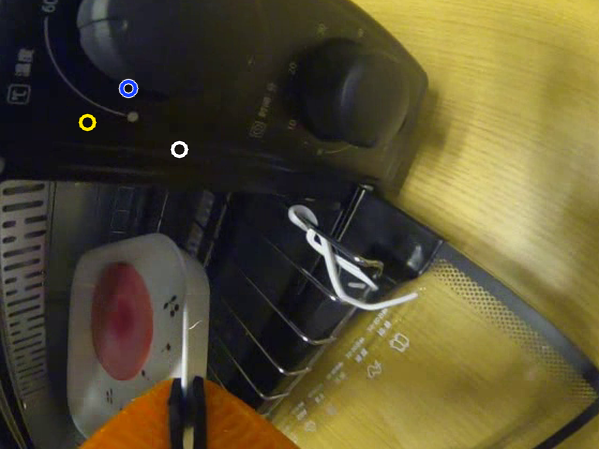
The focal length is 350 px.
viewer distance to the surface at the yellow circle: 2.4 inches.
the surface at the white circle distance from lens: 3.1 inches.
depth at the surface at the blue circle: 2.5 inches.
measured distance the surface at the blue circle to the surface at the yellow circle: 0.5 inches.
